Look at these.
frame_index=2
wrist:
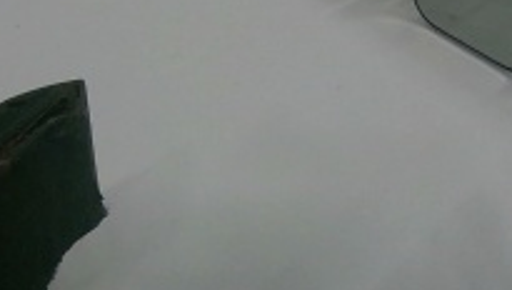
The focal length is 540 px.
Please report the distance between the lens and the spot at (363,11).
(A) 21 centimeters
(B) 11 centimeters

A

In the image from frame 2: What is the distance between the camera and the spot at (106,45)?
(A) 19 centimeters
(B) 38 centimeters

A

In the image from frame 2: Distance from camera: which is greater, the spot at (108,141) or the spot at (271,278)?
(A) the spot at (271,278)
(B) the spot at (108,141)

B

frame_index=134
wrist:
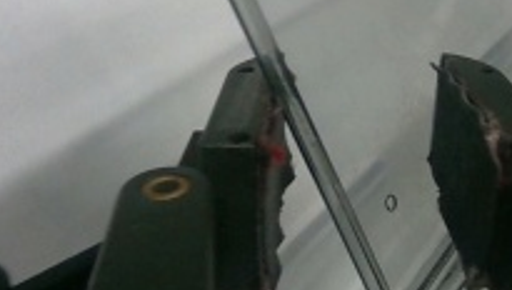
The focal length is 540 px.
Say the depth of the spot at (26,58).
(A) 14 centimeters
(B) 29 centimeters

A

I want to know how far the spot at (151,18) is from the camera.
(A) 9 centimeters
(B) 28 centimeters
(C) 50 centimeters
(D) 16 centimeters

D

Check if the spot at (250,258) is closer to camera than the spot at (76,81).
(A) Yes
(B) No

A

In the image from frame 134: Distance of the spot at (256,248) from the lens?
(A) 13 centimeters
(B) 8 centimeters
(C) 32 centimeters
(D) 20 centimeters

B

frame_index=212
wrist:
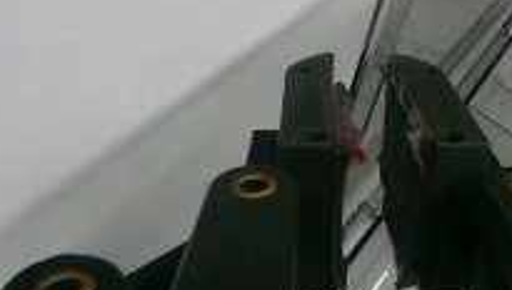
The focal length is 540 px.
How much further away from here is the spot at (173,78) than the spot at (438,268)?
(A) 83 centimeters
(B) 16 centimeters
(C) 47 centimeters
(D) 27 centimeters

B

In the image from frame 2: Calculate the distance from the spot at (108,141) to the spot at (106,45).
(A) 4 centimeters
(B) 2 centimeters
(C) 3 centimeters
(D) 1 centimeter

A

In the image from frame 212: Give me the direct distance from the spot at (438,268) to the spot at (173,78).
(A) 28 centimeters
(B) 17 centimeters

B

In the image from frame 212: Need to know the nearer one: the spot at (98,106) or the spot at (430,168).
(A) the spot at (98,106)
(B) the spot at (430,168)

B

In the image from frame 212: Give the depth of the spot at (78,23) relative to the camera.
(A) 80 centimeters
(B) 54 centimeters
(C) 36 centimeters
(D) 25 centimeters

D

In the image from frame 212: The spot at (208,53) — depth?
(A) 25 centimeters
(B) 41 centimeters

A

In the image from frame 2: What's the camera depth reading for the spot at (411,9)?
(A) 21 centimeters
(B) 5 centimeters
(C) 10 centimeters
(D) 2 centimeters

A

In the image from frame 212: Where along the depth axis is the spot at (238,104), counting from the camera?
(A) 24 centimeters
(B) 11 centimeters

A

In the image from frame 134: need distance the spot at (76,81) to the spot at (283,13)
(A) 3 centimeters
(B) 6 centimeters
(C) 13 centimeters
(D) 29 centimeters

B

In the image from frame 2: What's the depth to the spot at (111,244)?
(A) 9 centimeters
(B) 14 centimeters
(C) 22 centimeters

B

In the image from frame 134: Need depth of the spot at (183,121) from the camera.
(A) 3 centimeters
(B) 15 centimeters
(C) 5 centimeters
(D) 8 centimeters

B

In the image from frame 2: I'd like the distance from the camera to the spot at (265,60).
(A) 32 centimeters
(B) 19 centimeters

B

